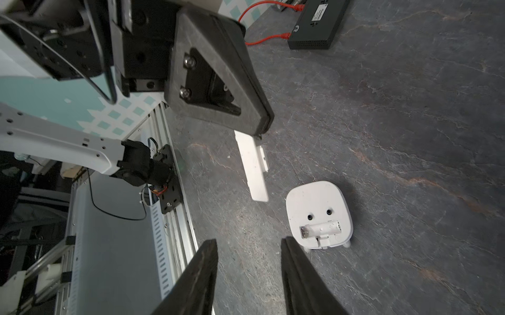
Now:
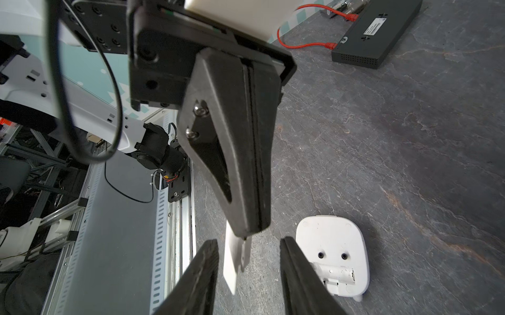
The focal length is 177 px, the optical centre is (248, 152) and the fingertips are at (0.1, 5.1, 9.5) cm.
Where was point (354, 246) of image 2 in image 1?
[336, 202]
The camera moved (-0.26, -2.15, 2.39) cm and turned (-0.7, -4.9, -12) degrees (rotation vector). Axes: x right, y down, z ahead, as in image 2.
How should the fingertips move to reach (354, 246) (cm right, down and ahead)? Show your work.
In image 1: (336, 202)
Lens distortion: small, but non-square pixels can throw off triangulation
Depth by eye ≈ 23.3 cm
Right of the camera ≈ 14.0 cm
Down from the camera ≈ 11.6 cm
Offset = (right, down, depth) - fingertips = (14.0, 11.6, 23.3) - (0.1, 5.1, 9.5) = (13.9, 6.5, 13.8) cm
Between the fingers? no
